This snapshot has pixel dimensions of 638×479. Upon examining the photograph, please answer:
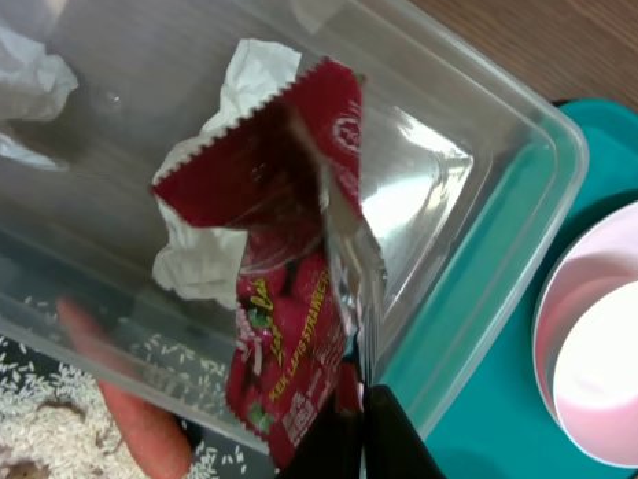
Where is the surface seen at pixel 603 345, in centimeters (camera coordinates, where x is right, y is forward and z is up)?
(19.3, 28.3, -7.2)

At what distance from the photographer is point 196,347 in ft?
0.938

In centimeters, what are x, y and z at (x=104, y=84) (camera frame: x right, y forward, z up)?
(-12.1, 26.5, 8.8)

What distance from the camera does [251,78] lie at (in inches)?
9.62

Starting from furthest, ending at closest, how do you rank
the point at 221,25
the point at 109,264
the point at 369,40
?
the point at 109,264 → the point at 221,25 → the point at 369,40

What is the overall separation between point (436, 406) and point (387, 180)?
13.7 centimetres

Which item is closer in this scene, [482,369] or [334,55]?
[334,55]

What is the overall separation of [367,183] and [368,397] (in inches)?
7.90

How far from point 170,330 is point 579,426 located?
0.896 ft

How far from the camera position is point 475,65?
0.554 feet

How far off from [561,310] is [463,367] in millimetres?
118

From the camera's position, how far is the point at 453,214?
272 millimetres

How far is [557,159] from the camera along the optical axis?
179 mm

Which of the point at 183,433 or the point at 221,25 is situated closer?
the point at 221,25

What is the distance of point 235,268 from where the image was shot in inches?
9.95

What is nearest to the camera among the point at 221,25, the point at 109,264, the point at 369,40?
the point at 369,40

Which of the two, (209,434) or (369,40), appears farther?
(209,434)

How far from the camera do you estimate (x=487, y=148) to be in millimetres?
267

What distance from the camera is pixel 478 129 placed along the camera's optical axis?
26.5cm

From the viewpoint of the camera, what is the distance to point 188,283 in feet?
0.829

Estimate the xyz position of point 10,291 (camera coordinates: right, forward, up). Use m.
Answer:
(-0.182, 0.281, -0.031)

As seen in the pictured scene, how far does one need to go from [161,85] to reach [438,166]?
0.169m

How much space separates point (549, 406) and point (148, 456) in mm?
245
